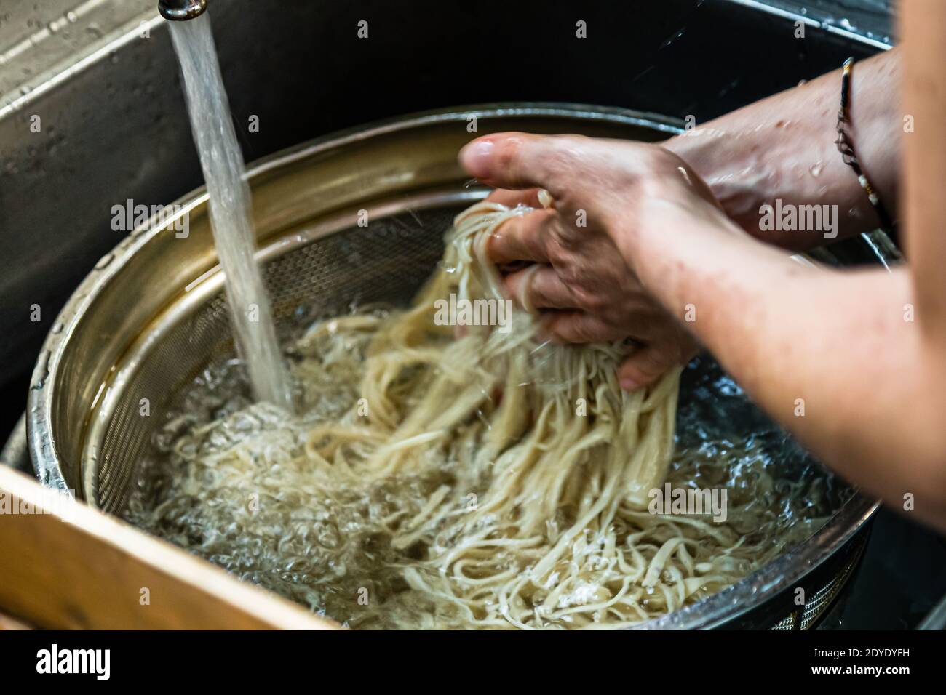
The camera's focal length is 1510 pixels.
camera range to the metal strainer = 700 millimetres.
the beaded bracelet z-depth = 573 millimetres.
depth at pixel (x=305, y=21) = 731 millimetres.
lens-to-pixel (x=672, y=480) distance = 629 millimetres.
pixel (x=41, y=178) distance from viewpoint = 647 millimetres.
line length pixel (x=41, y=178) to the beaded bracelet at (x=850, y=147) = 337 millimetres.
